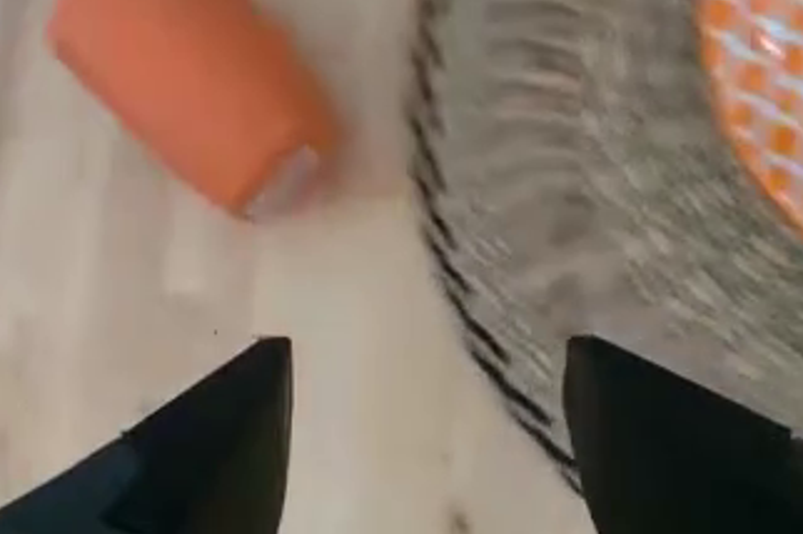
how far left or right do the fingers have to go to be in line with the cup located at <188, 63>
Left: 71 mm.
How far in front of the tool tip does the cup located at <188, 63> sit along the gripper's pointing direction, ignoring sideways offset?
194 mm.
